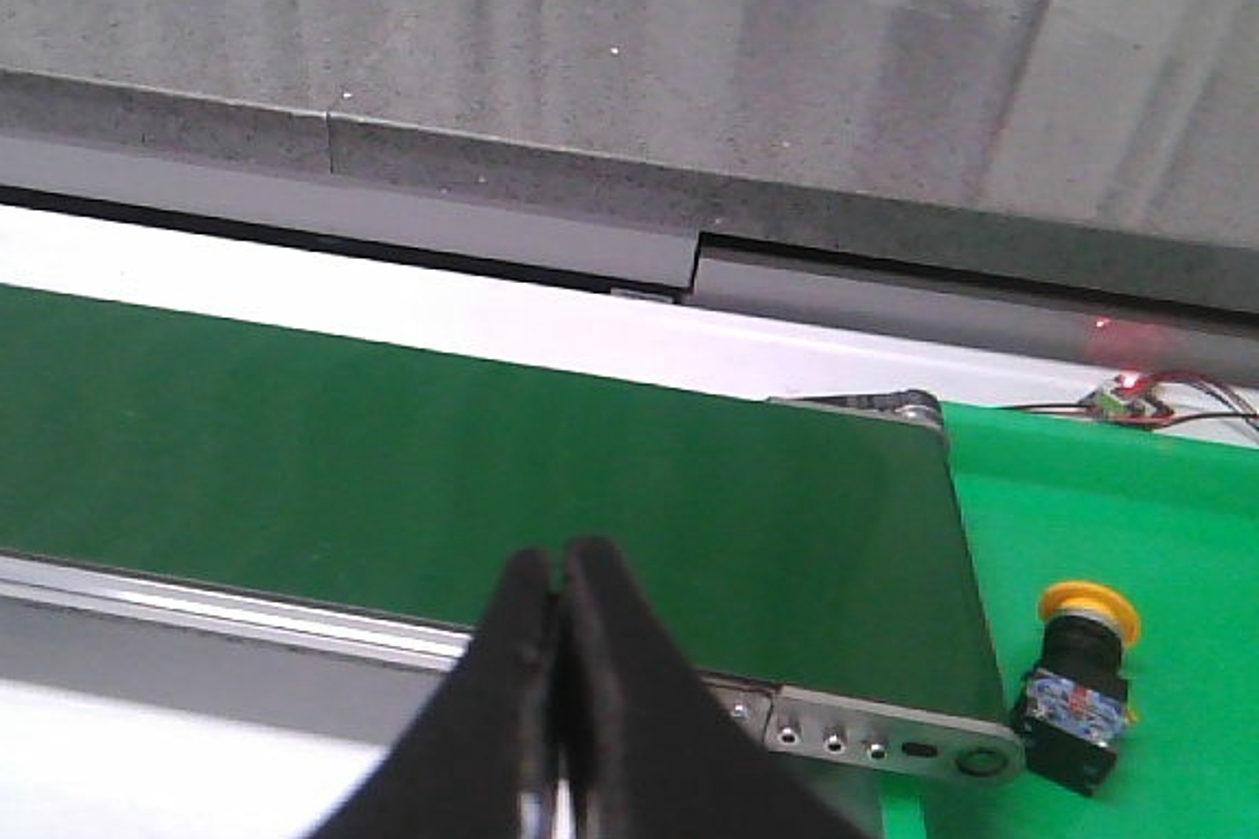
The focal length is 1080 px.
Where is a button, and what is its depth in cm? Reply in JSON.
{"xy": [1073, 675], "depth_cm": 41.2}
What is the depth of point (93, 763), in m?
0.39
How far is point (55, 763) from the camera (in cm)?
38.4
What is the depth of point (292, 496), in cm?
40.4
